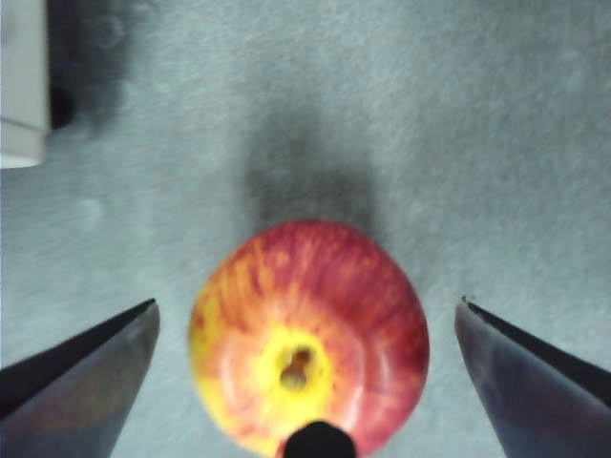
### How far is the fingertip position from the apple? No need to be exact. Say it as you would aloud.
two centimetres

